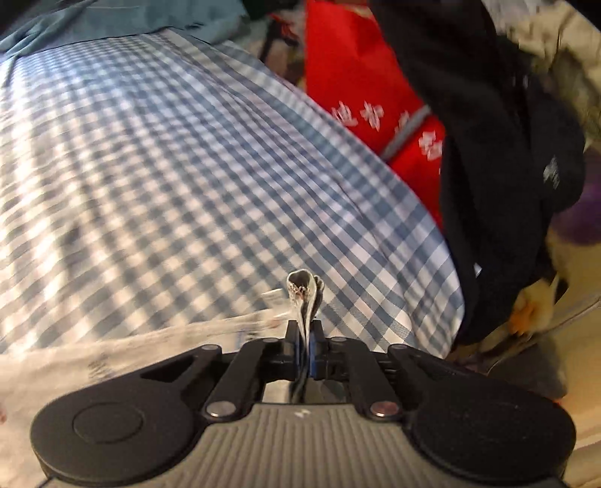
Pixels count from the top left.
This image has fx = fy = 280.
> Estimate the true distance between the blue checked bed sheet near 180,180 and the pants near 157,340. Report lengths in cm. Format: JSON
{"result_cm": 19.5}
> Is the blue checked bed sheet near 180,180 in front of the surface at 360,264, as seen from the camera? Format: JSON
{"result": true}
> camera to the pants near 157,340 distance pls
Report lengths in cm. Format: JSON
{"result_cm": 20.1}
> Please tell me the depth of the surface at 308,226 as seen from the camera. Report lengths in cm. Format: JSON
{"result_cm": 36.2}
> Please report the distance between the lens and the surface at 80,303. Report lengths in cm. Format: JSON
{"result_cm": 18.4}
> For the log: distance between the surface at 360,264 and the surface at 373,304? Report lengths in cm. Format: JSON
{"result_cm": 5.9}
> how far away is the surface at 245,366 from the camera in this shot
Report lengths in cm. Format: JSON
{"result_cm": 8.1}
